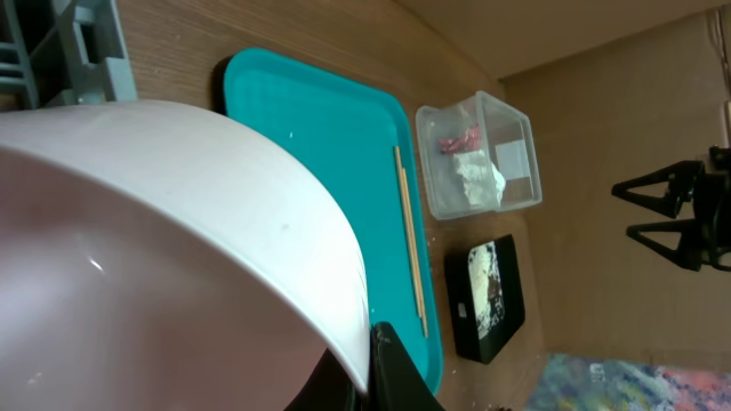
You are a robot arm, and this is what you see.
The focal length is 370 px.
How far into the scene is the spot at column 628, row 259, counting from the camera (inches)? 36.7 inches.
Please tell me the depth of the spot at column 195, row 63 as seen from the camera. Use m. 0.303 metres.
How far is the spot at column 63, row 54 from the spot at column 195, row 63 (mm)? 128 millimetres.
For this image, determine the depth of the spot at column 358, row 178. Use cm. 45.1 centimetres.
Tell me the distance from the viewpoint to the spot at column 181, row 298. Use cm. 12.9 centimetres.
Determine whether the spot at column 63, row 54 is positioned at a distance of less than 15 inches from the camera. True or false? True.
